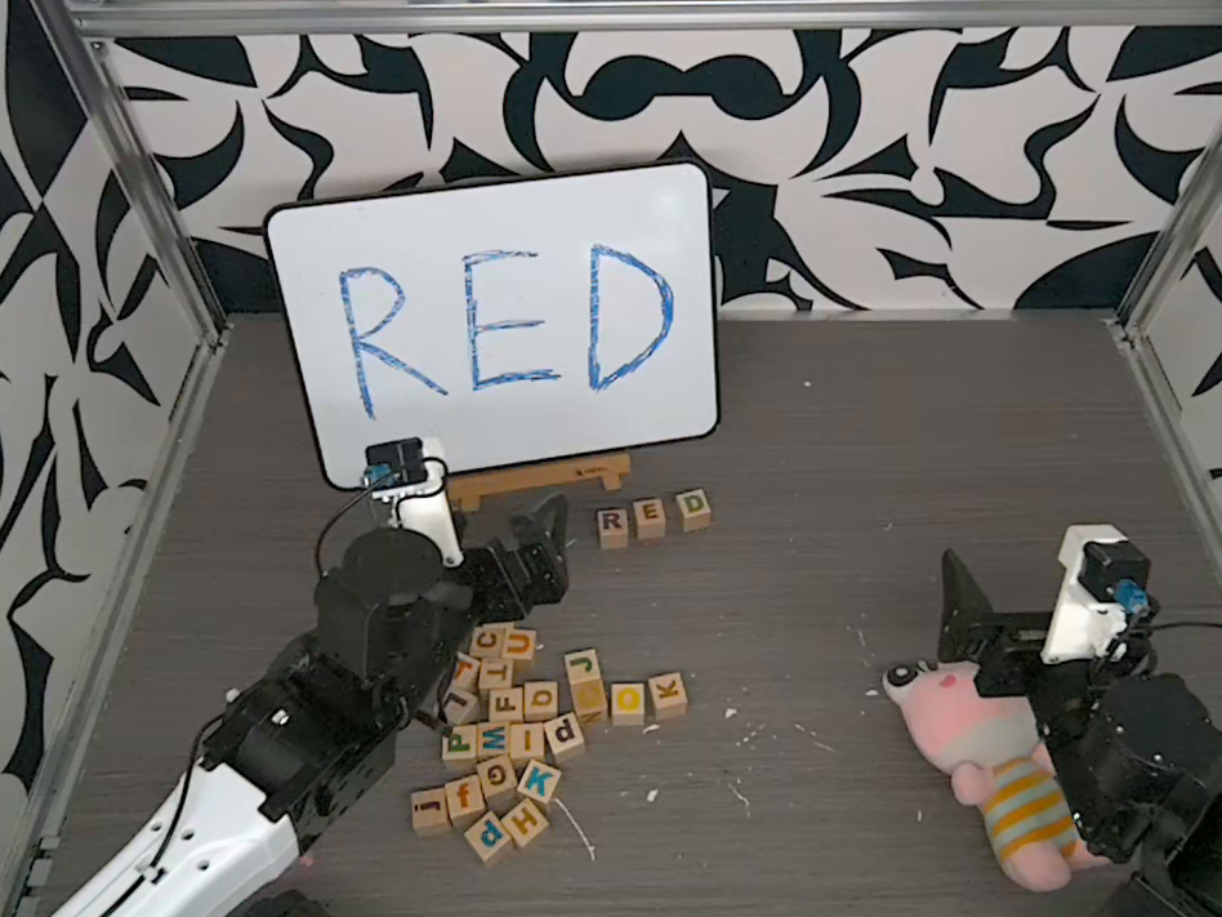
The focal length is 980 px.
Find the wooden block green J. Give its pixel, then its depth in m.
(581, 667), 0.906 m
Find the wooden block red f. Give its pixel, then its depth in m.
(464, 798), 0.831 m
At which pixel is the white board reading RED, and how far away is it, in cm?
(472, 329), 95.3 cm
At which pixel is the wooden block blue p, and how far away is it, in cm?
(487, 833), 81.8 cm
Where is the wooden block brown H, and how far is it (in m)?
(523, 822), 0.819 m
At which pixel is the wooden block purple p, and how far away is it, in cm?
(565, 738), 86.6 cm
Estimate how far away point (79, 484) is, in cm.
100.6
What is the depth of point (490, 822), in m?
0.82
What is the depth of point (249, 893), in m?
0.51
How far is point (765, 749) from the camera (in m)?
0.89
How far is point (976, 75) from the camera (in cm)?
102.4
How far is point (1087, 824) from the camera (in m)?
0.59
